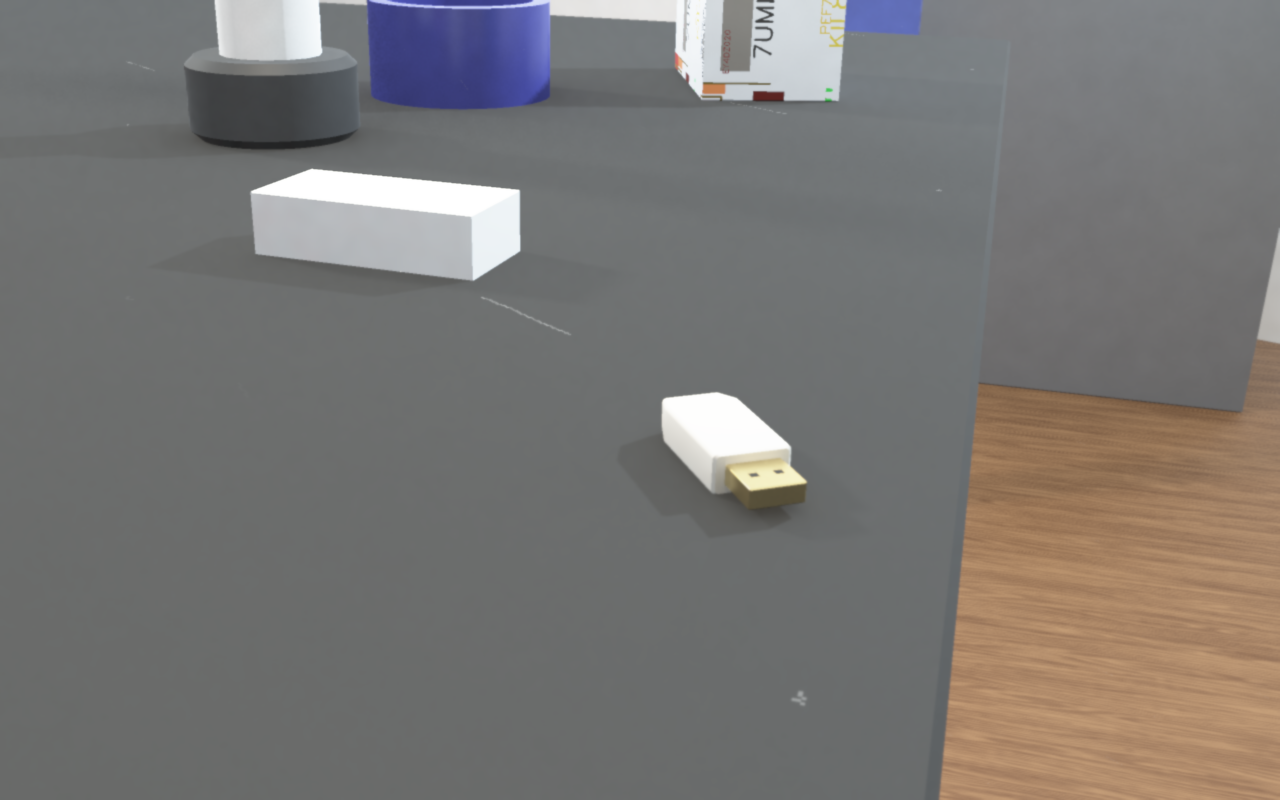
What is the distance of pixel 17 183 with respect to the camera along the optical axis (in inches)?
19.65

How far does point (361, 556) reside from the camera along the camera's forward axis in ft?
0.79

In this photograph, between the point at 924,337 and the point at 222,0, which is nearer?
the point at 924,337

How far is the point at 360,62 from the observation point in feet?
2.66

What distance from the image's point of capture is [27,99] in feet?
2.18

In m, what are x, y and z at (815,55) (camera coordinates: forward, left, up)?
(0.707, -0.091, 0.179)

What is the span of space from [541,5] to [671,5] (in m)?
3.37

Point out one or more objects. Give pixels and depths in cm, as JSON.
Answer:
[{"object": "block", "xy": [387, 223], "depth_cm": 40.1}]

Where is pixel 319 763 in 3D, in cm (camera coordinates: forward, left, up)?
(18.6, 4.4, -5.0)

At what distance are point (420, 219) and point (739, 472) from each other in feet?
0.57

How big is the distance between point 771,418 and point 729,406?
2.1cm

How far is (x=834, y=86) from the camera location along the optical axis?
71.3 centimetres

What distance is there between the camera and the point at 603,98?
0.71 metres

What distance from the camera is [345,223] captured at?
406mm

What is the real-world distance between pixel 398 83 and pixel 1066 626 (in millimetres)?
1607

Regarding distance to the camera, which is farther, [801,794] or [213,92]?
[213,92]

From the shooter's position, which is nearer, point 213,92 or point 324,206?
point 324,206

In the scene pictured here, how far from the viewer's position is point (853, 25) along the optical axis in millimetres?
2060
